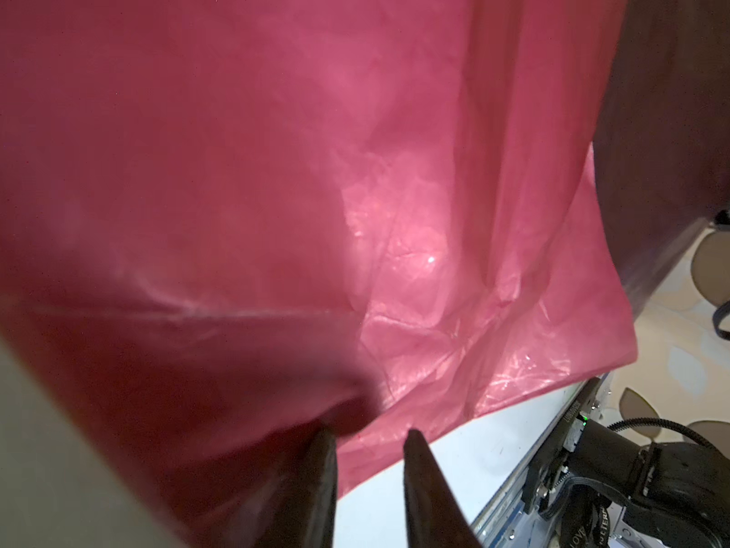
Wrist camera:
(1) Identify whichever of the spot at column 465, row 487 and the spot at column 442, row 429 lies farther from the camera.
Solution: spot at column 465, row 487
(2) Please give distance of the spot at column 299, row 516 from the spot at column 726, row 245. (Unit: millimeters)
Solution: 670
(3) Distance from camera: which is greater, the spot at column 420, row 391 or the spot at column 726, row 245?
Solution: spot at column 726, row 245
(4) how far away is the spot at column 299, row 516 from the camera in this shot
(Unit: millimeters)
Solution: 62
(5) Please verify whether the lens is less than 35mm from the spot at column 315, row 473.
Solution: No
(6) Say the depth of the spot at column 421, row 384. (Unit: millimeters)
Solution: 117
